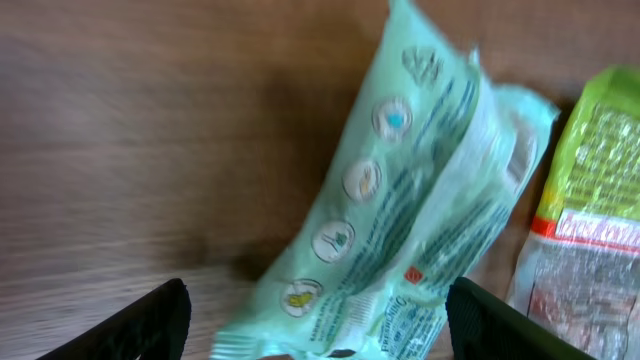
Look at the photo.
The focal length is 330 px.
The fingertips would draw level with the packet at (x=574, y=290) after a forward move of 37 mm.
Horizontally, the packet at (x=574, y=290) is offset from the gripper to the right.
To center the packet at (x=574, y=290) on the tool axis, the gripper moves 115 mm to the right and 35 mm down.
